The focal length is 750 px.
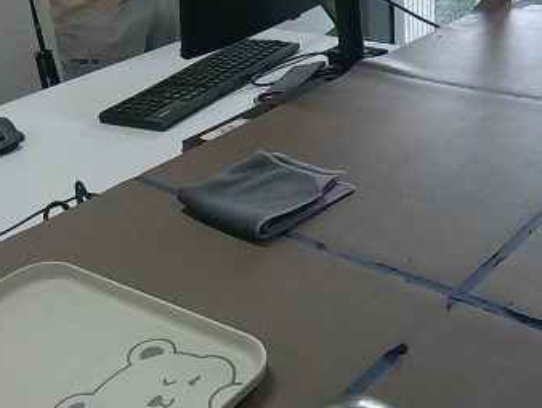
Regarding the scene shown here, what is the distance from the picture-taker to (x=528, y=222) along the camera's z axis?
0.635 meters

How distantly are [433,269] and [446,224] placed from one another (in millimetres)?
73

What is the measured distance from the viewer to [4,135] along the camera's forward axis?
1.213 meters

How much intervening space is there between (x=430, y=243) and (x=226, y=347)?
20.4 centimetres

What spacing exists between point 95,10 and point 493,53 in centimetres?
93.9

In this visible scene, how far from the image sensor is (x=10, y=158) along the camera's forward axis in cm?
118.5

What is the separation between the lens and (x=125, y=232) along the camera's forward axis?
707 mm

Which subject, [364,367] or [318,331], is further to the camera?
[318,331]

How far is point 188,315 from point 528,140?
0.430 metres

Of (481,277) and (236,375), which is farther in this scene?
(481,277)

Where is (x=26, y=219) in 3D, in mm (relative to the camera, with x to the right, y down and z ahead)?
(-316, 20, 978)

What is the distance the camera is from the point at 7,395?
510mm

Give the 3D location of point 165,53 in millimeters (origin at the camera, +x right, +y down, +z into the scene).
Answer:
(-223, -319, 1620)

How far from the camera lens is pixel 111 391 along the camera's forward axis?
500 mm

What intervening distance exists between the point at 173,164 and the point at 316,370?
39.5 centimetres

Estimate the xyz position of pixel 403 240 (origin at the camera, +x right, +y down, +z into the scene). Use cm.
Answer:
(11.3, 3.1, 63.2)

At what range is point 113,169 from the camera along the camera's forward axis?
1099 mm

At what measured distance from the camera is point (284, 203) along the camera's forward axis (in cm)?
69.2

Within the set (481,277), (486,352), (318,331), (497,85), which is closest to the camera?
(486,352)

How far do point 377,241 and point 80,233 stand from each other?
28.3 centimetres

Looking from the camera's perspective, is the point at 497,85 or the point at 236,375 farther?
the point at 497,85

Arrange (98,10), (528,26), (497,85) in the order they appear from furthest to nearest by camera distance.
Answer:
(98,10)
(528,26)
(497,85)

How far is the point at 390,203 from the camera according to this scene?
69.4 cm
